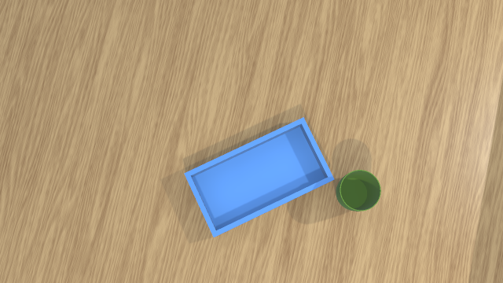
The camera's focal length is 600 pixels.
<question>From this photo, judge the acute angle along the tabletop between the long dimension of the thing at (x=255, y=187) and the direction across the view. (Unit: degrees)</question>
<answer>Roughly 25 degrees</answer>
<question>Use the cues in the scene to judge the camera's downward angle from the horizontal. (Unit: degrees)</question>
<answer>Roughly 82 degrees</answer>
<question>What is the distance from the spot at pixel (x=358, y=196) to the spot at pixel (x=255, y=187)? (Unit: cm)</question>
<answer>Roughly 15cm</answer>
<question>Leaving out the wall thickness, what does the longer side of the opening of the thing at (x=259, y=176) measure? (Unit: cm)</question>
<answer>Roughly 17cm</answer>
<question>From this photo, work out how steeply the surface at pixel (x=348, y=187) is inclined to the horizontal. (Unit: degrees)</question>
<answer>Roughly 0 degrees</answer>
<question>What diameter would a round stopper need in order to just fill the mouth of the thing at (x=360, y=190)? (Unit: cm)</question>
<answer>Roughly 5cm</answer>
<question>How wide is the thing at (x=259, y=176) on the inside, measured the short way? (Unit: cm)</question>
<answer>Roughly 8cm</answer>
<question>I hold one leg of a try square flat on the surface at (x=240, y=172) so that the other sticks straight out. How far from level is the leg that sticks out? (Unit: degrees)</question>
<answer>Roughly 90 degrees</answer>
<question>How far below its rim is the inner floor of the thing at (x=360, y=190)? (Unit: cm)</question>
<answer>Roughly 6cm</answer>
